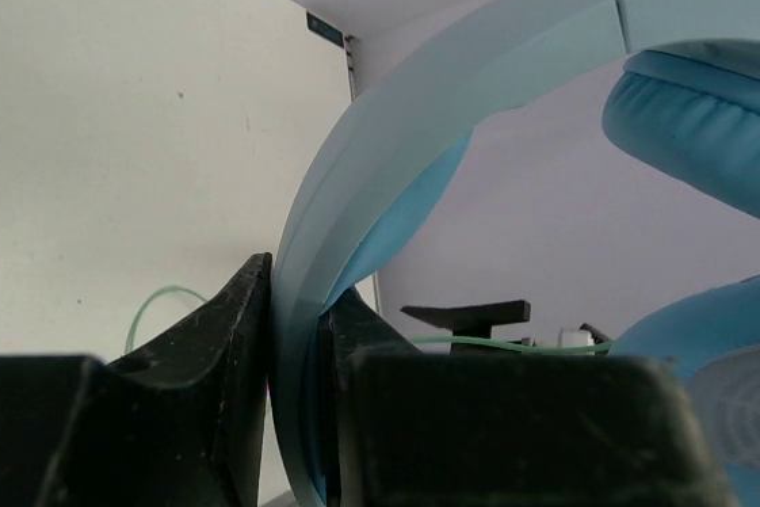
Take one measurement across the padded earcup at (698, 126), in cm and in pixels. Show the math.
Actual size ≈ 2.4 cm
Endpoints: (674, 176), (726, 70)
Size in pixels = √((726 − 674)² + (176 − 70)²) = 118 px
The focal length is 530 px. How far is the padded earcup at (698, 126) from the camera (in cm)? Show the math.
Distance from the camera = focal length × actual size / size in pixels = 530 × 2.4 / 118 = 10.8 cm
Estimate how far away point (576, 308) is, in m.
0.788
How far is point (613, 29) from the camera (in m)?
0.088
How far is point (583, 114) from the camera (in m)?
0.796
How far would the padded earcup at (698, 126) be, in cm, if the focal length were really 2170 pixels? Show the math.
Distance from the camera = focal length × actual size / size in pixels = 2170 × 2.4 / 118 = 44.1 cm
